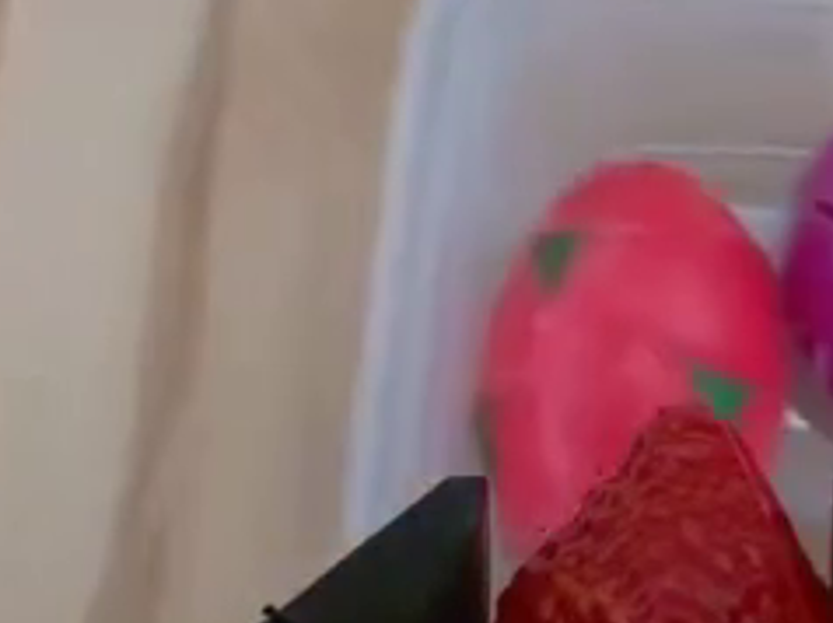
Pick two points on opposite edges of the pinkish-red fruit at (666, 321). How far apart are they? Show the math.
Actual size: about 4.7 cm
Edge pixels: (476, 392), (777, 280)
Apparent size = sqrt((777 - 476)^2 + (392 - 280)^2) = 321 px
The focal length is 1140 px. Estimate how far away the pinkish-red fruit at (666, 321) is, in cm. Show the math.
Depth = focal length * actual size / apparent size = 1140 * 4.7 / 321 = 16.7 cm
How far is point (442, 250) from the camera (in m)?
0.16
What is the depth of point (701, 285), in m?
0.16
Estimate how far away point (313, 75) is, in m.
0.21
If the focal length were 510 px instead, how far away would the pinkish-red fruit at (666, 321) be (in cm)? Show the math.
Depth = focal length * actual size / apparent size = 510 * 4.7 / 321 = 7.5 cm
